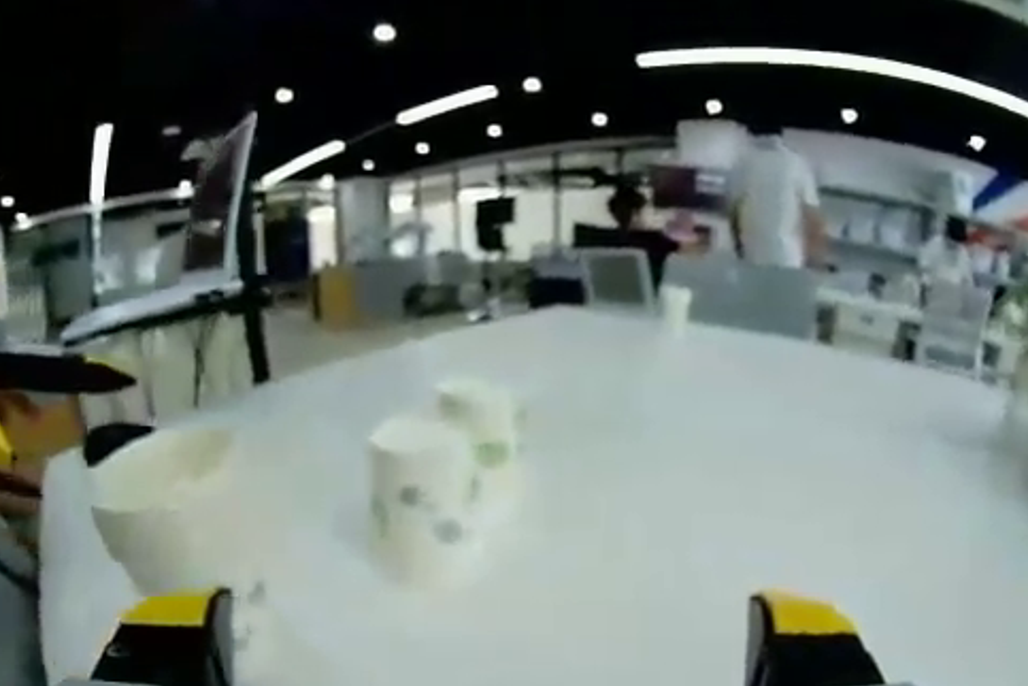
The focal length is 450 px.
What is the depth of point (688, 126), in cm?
405.0
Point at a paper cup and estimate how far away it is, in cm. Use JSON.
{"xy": [426, 488], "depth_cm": 21.5}
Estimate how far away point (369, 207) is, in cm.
522.9
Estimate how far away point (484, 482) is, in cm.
29.3
